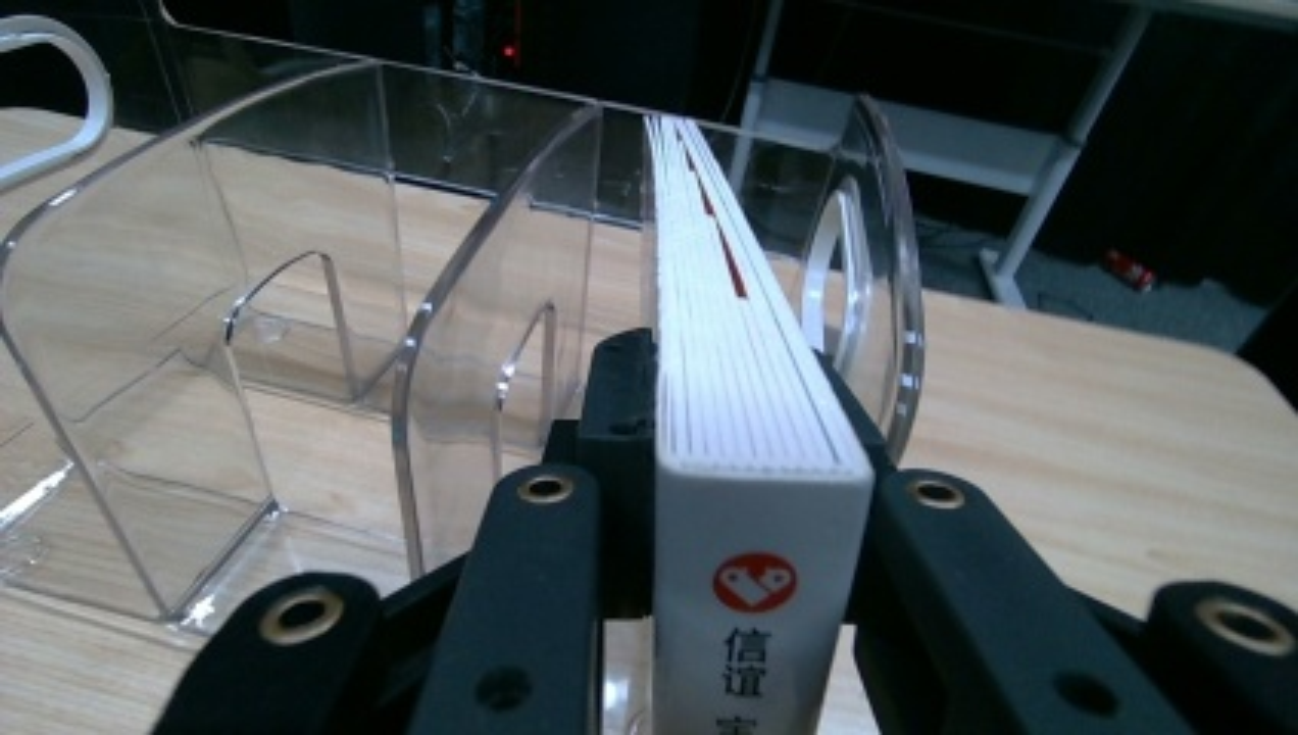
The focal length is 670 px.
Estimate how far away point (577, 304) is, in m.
0.248
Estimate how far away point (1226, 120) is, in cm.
164.0
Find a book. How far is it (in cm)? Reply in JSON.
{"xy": [748, 430], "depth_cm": 6.7}
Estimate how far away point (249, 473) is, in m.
0.205
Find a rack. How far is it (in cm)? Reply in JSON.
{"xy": [304, 323], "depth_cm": 30.4}
